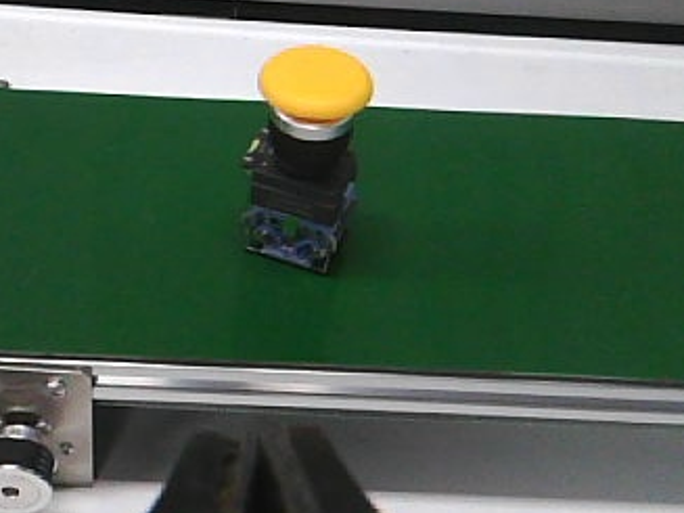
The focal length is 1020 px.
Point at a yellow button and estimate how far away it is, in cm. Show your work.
Location: (310, 82)
Opposite edges: (260, 82), (371, 82)
Size in pixels = 371 - 260 = 111 px
Real size ≈ 3.6 cm
Distance = focal length · real size / size in pixels = 1020 · 3.6 / 111 = 33.1 cm
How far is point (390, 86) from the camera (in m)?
0.585
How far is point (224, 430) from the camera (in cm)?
40.7
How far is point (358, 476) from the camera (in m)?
0.400
